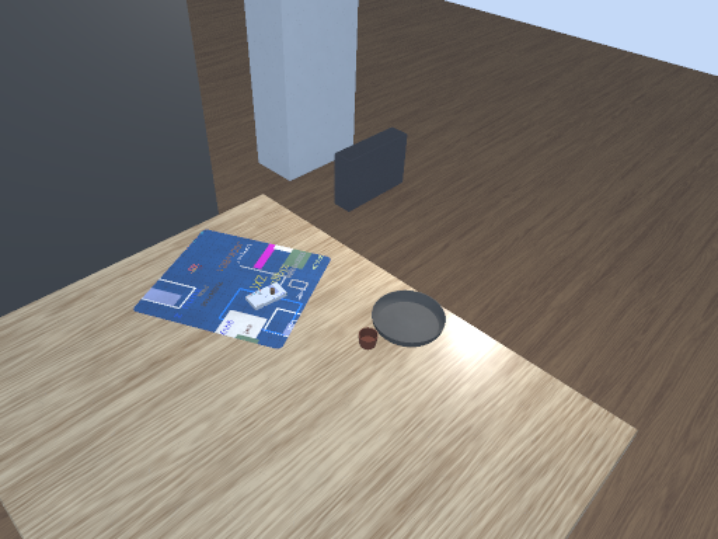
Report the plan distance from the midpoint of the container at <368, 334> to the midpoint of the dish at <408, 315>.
Roughly 3.4 inches.
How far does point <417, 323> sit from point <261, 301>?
Roughly 11.2 inches.
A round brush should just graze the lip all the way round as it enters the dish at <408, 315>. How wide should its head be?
Roughly 5.1 inches.
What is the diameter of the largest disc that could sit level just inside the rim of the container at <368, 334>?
Roughly 1.2 inches.
